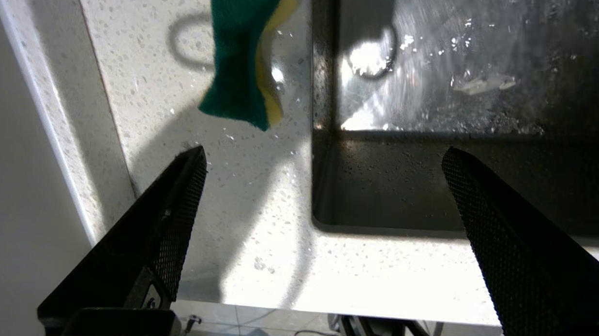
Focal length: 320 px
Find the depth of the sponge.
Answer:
The depth is 7.5 in.
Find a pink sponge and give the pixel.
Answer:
I don't see a pink sponge.
